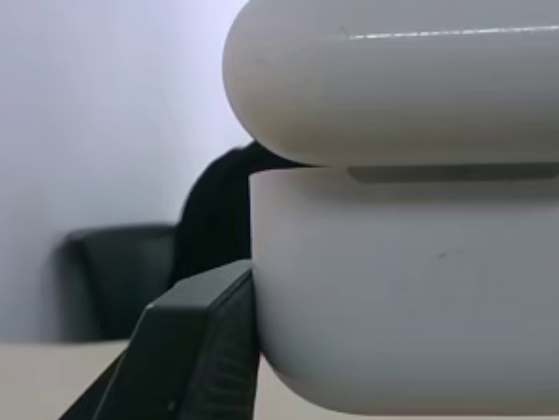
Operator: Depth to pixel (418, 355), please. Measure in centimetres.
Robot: 8.7
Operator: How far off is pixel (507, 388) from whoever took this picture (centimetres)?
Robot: 8.4
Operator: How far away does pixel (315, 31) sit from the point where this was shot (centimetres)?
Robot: 7.7
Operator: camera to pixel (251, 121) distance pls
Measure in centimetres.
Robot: 8.3
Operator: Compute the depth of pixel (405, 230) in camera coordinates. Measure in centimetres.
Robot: 8.6
